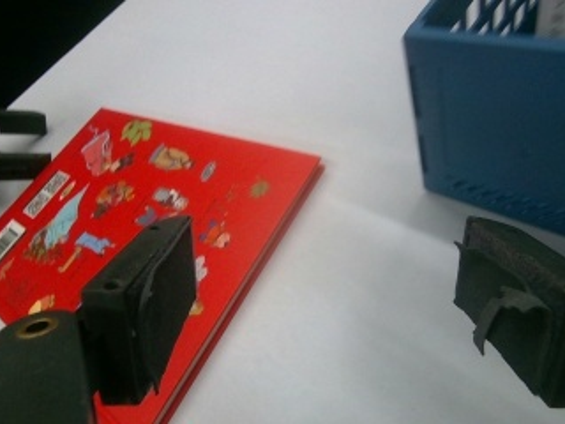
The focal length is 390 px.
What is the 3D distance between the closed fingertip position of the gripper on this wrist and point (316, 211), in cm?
10.1

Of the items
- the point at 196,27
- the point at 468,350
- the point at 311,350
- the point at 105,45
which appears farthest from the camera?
the point at 105,45

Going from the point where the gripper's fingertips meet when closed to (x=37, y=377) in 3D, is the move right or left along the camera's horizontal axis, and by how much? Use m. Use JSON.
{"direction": "left", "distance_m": 0.045}

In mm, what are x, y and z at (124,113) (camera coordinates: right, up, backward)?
(-136, 84, -332)

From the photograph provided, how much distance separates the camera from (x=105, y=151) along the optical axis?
310mm

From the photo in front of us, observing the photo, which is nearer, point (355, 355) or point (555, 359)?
point (555, 359)

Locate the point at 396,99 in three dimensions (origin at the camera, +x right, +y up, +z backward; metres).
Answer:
(0.070, 0.069, -0.235)

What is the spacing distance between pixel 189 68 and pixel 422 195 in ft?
0.843

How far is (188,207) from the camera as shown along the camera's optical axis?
0.241 metres

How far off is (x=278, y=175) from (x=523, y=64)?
0.456 feet

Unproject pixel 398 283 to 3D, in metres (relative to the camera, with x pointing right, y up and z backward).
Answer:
(0.053, -0.033, -0.174)

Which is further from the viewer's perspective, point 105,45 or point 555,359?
point 105,45

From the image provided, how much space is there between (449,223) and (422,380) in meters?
0.071

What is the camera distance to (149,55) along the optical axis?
0.402 m

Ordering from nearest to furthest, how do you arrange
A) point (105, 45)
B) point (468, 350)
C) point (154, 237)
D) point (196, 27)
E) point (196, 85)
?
point (154, 237) < point (468, 350) < point (196, 85) < point (196, 27) < point (105, 45)

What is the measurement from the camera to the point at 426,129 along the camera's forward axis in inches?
6.13

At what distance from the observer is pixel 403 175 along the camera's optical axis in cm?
20.3

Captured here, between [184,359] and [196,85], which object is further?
[196,85]

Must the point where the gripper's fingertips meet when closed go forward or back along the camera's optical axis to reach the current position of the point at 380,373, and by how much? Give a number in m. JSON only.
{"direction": "forward", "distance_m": 0.045}

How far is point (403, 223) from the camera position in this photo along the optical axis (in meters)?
0.188

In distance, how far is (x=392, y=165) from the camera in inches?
8.25

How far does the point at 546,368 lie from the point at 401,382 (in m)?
0.096

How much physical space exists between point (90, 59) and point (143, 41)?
8.2 centimetres

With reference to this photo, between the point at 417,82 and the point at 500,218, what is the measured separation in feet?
0.254

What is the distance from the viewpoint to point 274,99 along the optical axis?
28.1 centimetres

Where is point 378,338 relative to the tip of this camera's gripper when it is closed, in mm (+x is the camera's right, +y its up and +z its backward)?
(30, -48, -53)

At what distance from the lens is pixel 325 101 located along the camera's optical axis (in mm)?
259
